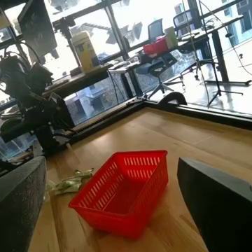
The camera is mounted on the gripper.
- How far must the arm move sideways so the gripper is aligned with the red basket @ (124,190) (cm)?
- Probably 4.5cm to the right.
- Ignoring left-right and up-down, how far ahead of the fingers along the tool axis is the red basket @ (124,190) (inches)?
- Around 9.8in forward.
